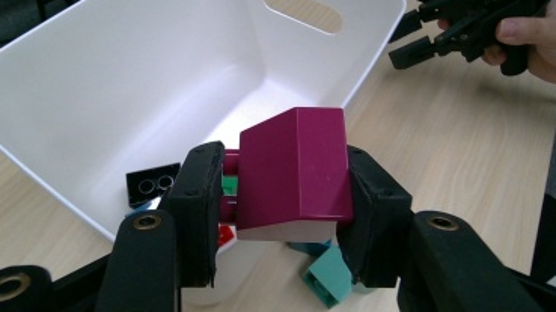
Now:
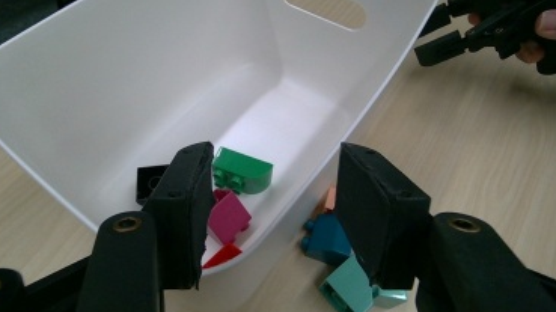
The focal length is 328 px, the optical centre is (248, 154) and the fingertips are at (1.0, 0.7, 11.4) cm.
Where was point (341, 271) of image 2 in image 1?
[322, 260]
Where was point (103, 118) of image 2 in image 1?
[93, 119]
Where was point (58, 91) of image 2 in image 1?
[51, 93]
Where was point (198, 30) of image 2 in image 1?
[184, 34]
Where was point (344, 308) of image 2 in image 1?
[326, 295]
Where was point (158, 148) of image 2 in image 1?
[147, 148]
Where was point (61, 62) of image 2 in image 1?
[53, 66]
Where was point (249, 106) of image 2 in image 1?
[234, 106]
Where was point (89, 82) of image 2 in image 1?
[81, 84]
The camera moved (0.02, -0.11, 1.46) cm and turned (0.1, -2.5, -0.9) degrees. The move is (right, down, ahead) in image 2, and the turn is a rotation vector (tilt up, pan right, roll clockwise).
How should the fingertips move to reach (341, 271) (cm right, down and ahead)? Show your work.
In image 1: (322, 260)
Lens distortion: small
Without the rotation = (322, 260) rotated by (-0.1, 2.5, 0.9) degrees = (336, 263)
Disparity in y = 263 - 271 = -8 px, too small to triangulate
Depth by eye ~ 22.7 cm
Right of the camera = (x - centre x) * depth / focal length = (341 - 248) * 22.7 / 328 = 6.4 cm
Down from the camera = (y - centre y) * depth / focal length = (271 - 154) * 22.7 / 328 = 8.1 cm
From the fingertips = (right, down, depth) - fingertips = (6.4, 8.1, 22.7) - (1.0, 0.7, 11.4) = (5.4, 7.4, 11.3) cm
Between the fingers? no
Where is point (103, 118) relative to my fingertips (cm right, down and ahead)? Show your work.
In image 1: (93, 119)
Lens distortion: small
Without the rotation = (93, 119) rotated by (-0.1, 2.5, 0.9) degrees = (111, 118)
Disparity in x = 111 - 103 = 8 px, too small to triangulate
Depth by eye ~ 26.1 cm
Right of the camera = (x - centre x) * depth / focal length = (103 - 248) * 26.1 / 328 = -11.5 cm
Down from the camera = (y - centre y) * depth / focal length = (118 - 154) * 26.1 / 328 = -2.9 cm
From the fingertips = (right, down, depth) - fingertips = (-11.5, -2.9, 26.1) - (1.0, 0.7, 11.4) = (-12.5, -3.6, 14.7) cm
Between the fingers? no
